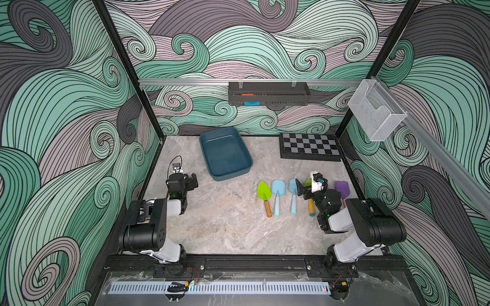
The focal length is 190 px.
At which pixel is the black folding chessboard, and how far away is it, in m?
(306, 146), 1.125 m
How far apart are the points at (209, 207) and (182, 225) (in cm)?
14.7
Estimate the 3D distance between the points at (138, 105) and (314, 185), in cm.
99.4
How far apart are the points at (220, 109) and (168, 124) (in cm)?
36.7
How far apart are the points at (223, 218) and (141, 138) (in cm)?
63.6
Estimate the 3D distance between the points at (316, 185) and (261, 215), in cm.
29.6
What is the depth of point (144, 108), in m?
1.071
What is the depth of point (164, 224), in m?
0.492
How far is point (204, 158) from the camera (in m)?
1.030
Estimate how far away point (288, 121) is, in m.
1.200
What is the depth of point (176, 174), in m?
0.774
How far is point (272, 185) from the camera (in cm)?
98.4
